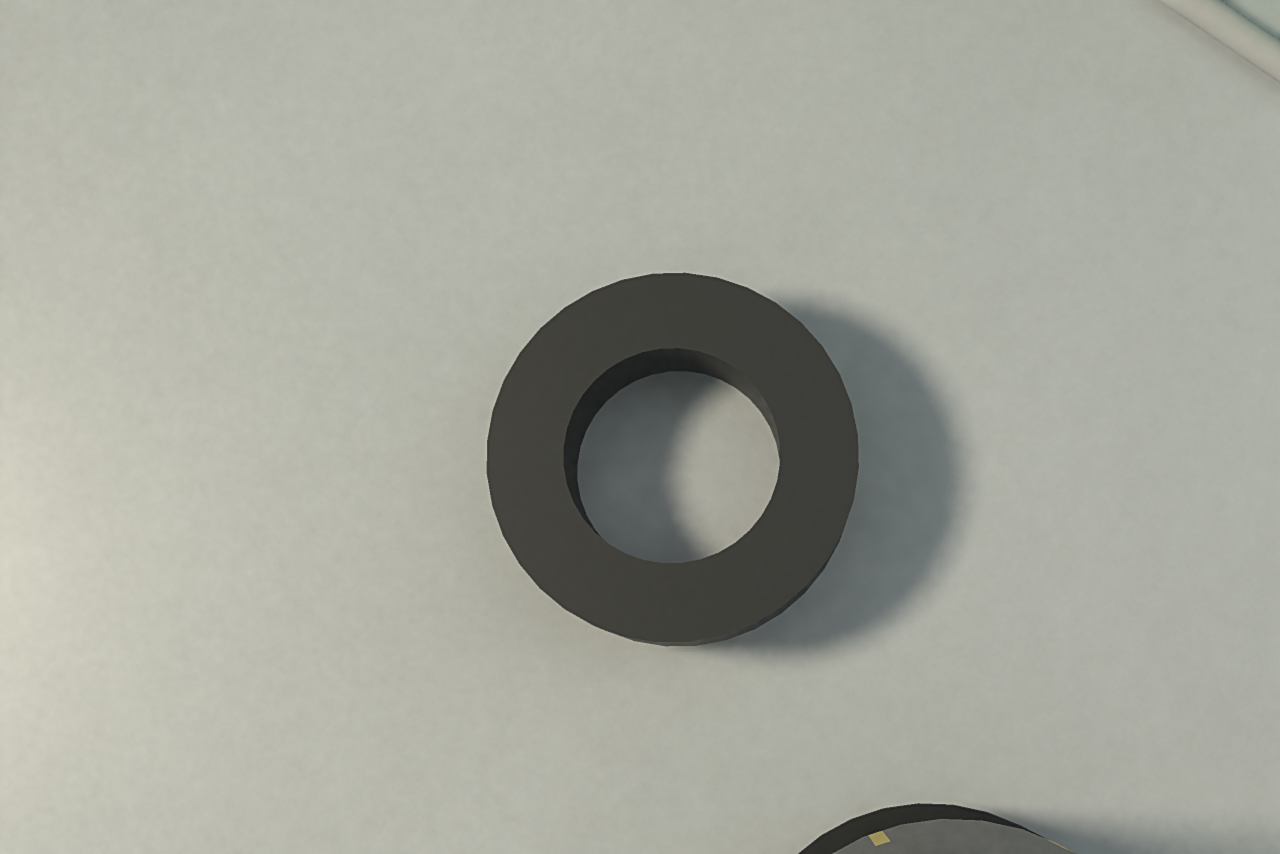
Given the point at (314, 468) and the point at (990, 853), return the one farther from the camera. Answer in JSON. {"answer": "point at (314, 468)"}
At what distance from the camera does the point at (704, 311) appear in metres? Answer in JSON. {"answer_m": 0.270}
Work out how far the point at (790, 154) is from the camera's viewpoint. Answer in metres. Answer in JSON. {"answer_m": 0.292}
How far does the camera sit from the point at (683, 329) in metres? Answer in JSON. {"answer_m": 0.270}
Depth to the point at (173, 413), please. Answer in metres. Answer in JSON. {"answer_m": 0.294}
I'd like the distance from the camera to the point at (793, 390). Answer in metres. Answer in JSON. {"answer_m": 0.267}
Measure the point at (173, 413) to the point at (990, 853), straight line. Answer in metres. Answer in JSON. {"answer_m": 0.164}
